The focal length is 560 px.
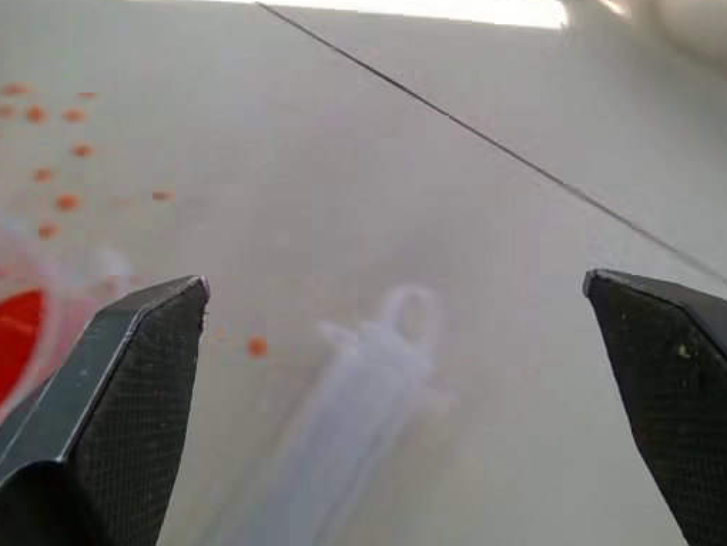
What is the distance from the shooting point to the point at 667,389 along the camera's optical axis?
0.257 ft

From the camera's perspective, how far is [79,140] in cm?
25.9

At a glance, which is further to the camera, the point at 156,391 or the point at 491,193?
the point at 491,193

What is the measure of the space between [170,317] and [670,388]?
0.071 meters

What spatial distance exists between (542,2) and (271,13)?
0.161 m

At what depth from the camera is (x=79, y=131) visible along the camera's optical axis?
261 millimetres

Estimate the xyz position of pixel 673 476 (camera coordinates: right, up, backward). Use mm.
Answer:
(42, -28, -78)

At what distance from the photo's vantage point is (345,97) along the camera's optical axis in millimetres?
291

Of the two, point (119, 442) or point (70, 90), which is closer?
point (119, 442)

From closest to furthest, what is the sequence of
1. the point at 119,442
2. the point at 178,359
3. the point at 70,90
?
the point at 119,442
the point at 178,359
the point at 70,90

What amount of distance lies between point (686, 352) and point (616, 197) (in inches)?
9.21

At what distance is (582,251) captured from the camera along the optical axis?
271mm

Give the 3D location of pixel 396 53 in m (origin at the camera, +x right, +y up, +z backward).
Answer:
(0.018, 0.121, -0.305)

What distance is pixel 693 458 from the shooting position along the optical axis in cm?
7.3

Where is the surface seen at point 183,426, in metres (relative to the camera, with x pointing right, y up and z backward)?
(-0.028, -0.024, -0.086)

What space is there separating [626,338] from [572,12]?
30.3 cm

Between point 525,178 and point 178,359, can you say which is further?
point 525,178

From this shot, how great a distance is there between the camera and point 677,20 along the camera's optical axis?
313mm

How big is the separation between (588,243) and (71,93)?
262mm

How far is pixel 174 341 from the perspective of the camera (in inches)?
3.34

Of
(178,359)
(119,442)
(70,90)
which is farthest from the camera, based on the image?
(70,90)

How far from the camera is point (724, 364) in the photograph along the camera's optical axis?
0.219ft

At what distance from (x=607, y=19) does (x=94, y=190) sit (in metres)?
0.302
